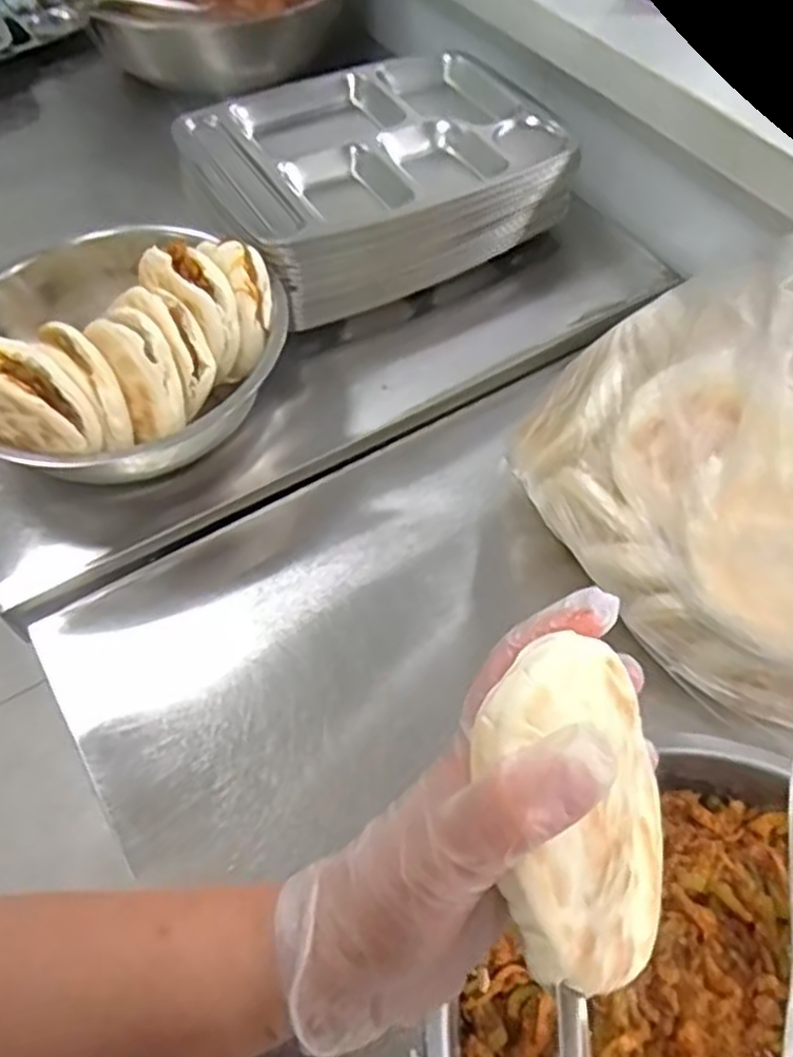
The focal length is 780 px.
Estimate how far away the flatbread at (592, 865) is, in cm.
27.2
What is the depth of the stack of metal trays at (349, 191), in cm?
78.7
